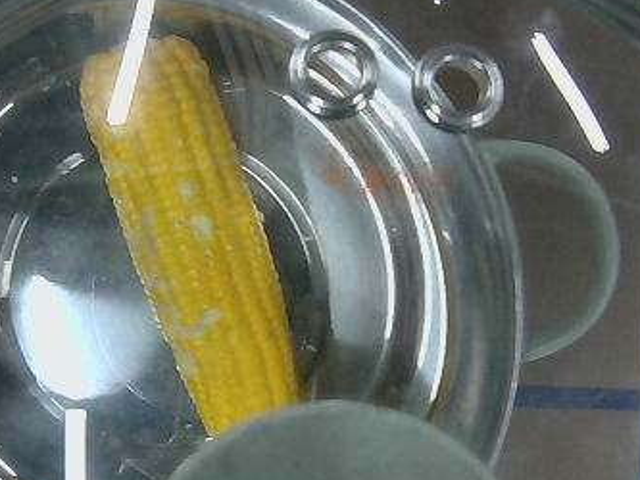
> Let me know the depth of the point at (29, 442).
0.308 meters, roughly.
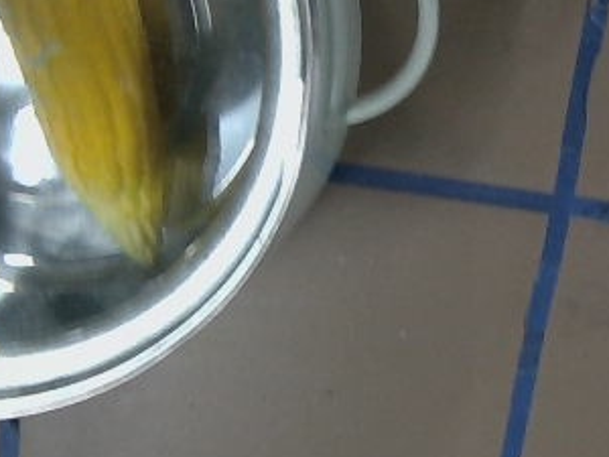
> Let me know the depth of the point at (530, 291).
0.432 meters, roughly.
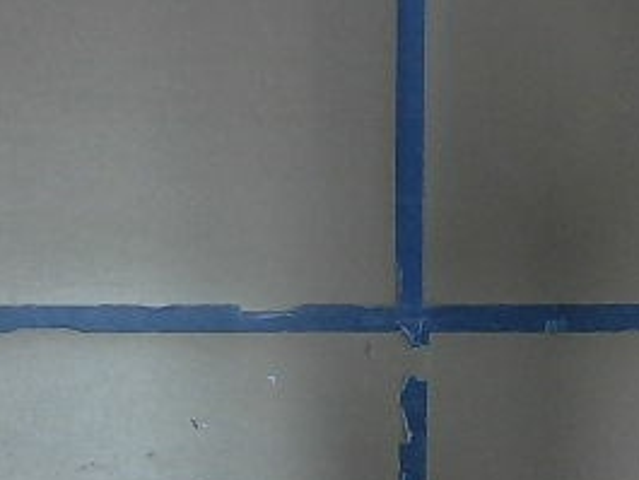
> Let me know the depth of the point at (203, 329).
0.404 meters, roughly.
